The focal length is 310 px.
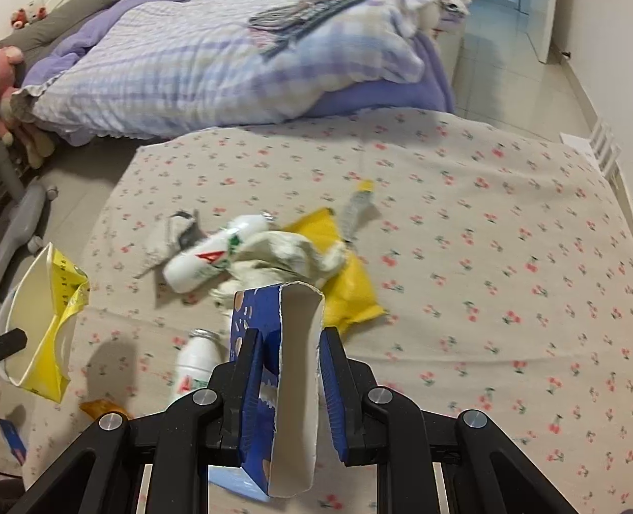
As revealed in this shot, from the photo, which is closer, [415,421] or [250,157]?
[415,421]

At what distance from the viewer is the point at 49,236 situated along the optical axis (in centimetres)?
86.7

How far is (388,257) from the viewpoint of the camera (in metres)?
0.284

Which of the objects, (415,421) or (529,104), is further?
(529,104)

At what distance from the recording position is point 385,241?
294mm

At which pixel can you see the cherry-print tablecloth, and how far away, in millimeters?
(493, 267), 267 millimeters

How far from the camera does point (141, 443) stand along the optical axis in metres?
0.058

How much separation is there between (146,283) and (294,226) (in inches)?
6.72

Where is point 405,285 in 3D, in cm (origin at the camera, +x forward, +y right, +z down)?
(26.7, 7.8, 2.5)

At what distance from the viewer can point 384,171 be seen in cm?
34.2

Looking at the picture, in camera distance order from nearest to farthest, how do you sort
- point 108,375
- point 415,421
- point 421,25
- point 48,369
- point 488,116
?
point 415,421
point 48,369
point 108,375
point 421,25
point 488,116

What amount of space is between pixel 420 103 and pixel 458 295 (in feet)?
0.828

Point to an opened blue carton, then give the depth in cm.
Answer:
[278,337], 10.5 cm

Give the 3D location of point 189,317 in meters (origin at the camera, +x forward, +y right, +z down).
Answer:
(0.275, -0.119, 0.057)

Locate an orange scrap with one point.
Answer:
(101,408)

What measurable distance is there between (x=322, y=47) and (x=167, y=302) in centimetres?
32.5

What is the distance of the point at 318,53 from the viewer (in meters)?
0.303

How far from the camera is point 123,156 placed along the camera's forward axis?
1.041m

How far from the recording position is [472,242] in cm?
28.4

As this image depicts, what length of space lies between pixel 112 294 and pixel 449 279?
35.2cm
